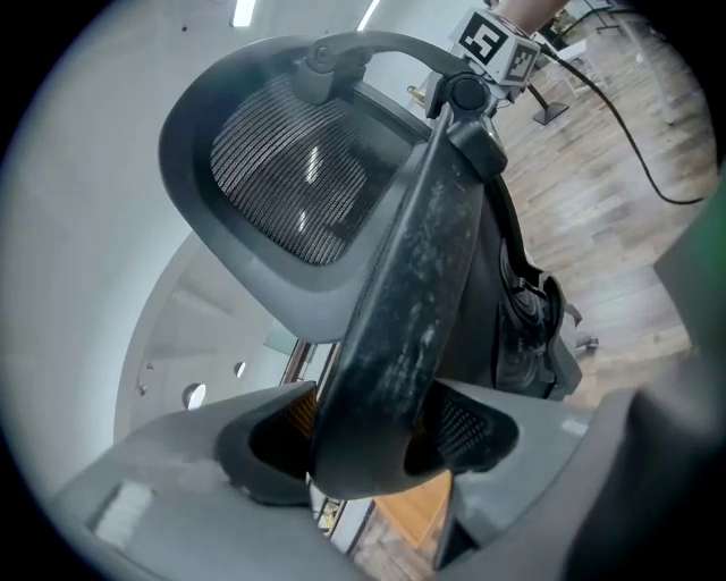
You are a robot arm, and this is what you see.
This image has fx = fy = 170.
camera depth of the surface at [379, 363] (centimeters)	9
